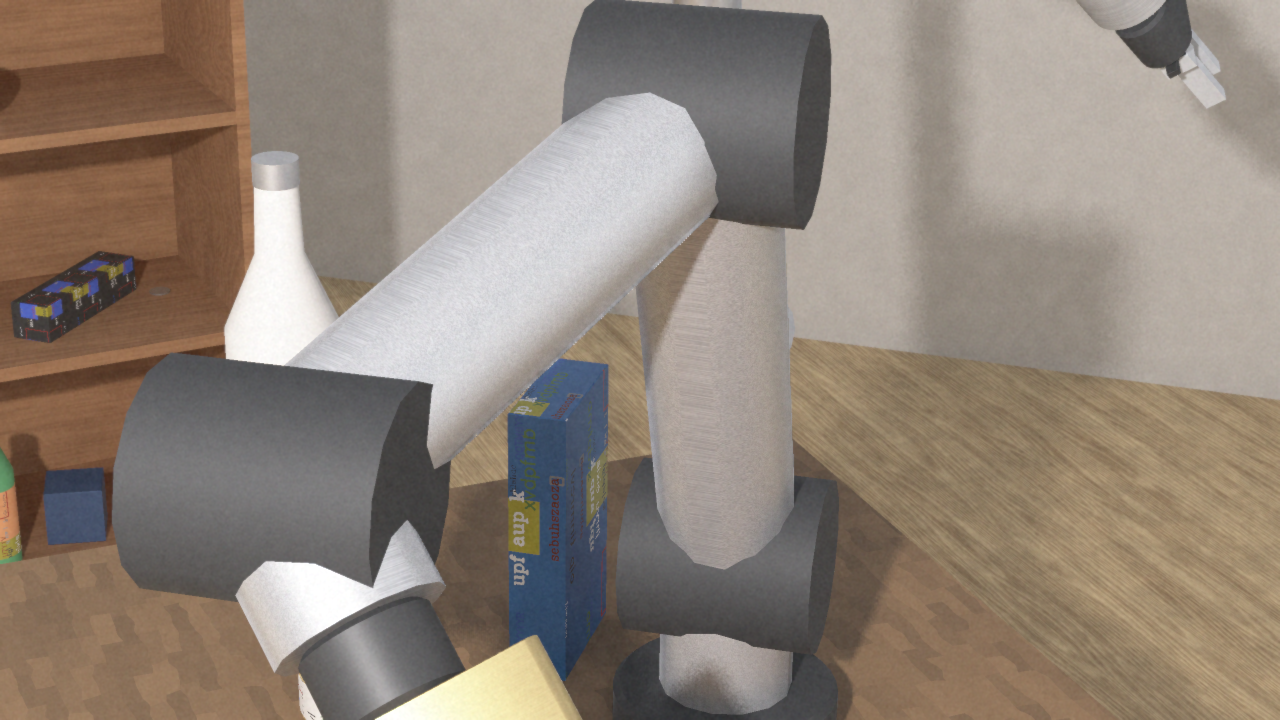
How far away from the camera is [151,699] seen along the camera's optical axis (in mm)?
1386

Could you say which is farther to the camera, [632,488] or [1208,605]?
[1208,605]

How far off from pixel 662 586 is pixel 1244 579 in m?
1.926

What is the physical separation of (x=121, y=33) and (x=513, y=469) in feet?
4.416

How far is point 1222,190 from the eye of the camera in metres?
3.488

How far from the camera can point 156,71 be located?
2.491 metres

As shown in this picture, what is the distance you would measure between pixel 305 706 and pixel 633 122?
1.617ft

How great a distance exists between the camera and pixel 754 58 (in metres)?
1.045

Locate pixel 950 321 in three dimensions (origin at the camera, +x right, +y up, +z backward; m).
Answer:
(0.515, 0.064, -3.703)

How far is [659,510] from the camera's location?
1278 millimetres

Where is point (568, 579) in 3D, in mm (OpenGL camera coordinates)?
(-45, -137, -1391)

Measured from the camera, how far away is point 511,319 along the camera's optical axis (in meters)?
0.979

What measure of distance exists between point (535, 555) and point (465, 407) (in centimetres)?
42.9

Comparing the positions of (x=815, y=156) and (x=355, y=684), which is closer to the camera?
(x=355, y=684)

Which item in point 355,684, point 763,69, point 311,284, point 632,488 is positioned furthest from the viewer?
point 311,284

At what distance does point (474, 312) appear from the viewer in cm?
97.2

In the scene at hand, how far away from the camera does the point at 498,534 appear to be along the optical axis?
1599 mm

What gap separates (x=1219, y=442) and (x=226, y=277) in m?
1.658

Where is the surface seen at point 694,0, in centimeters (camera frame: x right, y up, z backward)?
(3.5, 23.4, -145.5)

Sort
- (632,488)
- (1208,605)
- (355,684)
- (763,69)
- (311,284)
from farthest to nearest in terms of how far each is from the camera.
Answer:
(1208,605), (311,284), (632,488), (763,69), (355,684)

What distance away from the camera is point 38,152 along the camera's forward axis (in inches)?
99.81

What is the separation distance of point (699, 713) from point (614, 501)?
14.00 inches
